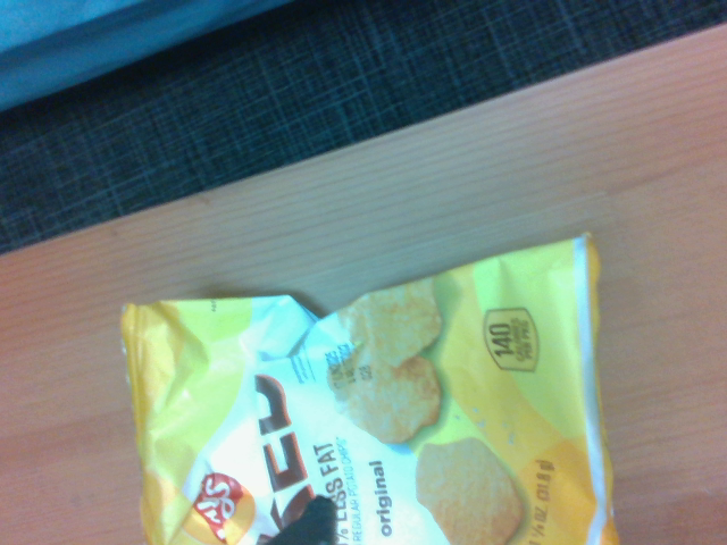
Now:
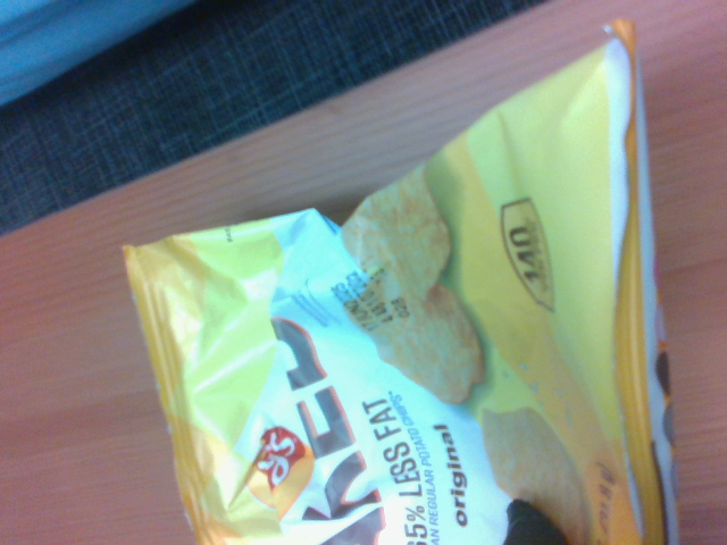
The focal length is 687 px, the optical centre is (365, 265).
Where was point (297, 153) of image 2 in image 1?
[152, 238]
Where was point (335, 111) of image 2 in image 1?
[185, 207]
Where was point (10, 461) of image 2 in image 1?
out of view
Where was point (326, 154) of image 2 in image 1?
[177, 240]
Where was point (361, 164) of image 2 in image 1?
[205, 248]
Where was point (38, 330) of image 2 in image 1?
out of view
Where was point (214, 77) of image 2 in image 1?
[57, 157]
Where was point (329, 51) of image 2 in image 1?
[176, 141]
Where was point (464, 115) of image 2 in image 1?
[284, 215]
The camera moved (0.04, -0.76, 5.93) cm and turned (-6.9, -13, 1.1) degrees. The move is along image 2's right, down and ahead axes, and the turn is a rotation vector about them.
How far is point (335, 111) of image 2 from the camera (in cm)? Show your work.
In image 1: (185, 207)
Lens distortion: small
With the camera's turn undone = (185, 207) rotated by (6.9, 13, -1.1) degrees = (342, 127)
Disparity in y = 127 - 111 = 16 px
Pixels from centre = 127 - 265 = -138 px
Depth = (focal length × move down - pixels from centre × move ahead) / disparity = (687 × (-0.76) - (-138) × 5.93) / 16 = (-522.12 - (-818.34)) / 16 = 296.22 / 16 = 18.5 cm
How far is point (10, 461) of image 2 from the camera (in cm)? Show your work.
In image 1: out of view, so can't triangulate
Depth by eye ≈ 28.5 cm
